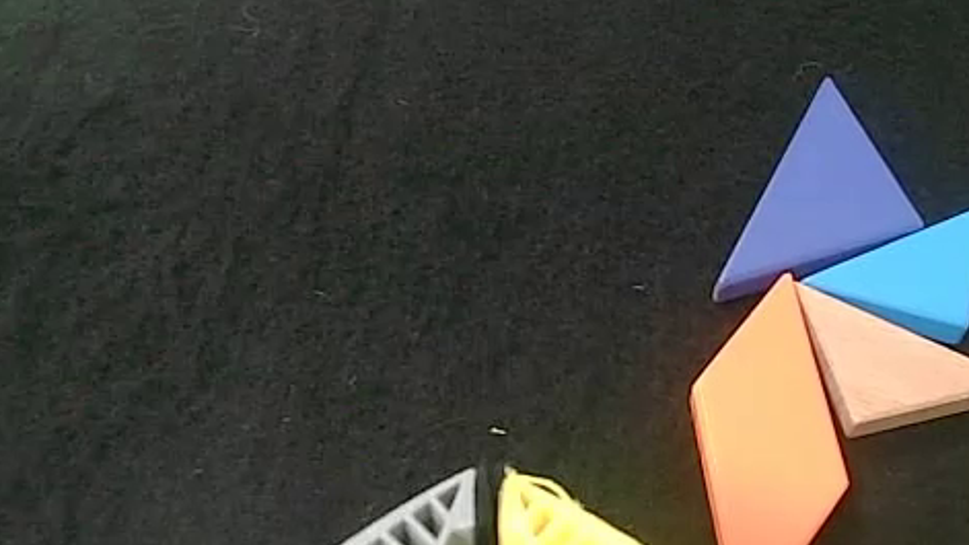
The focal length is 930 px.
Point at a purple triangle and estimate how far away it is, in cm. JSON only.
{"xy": [823, 190], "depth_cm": 20.2}
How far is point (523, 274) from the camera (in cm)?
20.6
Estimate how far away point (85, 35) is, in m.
0.26
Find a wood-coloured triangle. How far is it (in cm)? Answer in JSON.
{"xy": [891, 373], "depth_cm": 17.9}
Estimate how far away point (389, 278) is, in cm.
20.9
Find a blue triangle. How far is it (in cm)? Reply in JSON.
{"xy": [914, 270], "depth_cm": 18.9}
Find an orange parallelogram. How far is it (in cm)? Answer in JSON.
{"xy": [770, 445], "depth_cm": 17.2}
